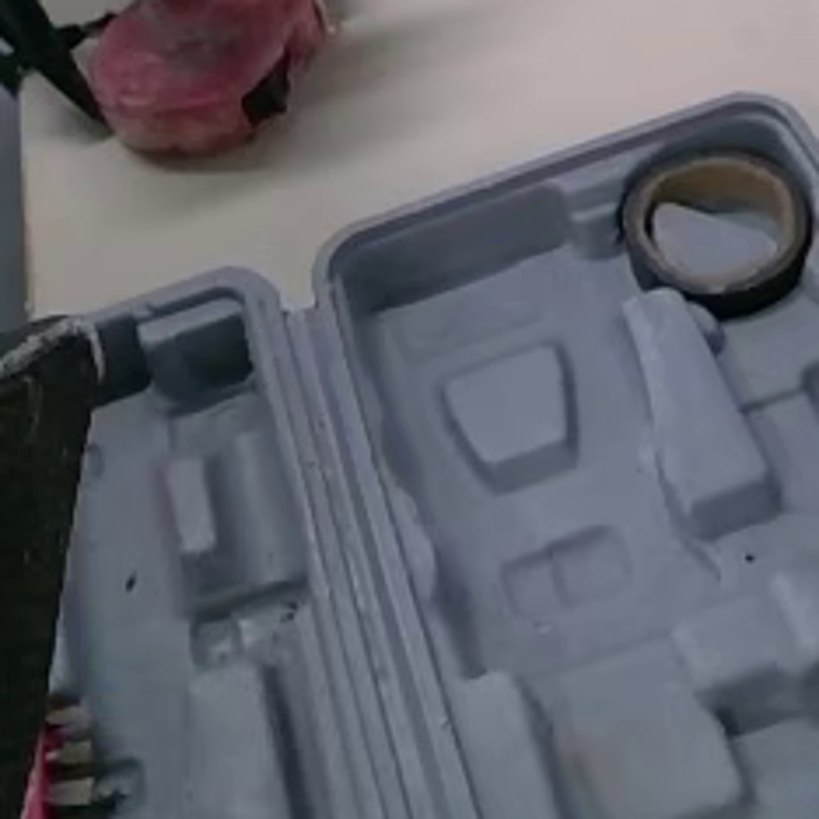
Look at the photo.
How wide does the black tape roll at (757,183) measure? About 4.4cm
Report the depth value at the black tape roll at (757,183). About 32.2cm
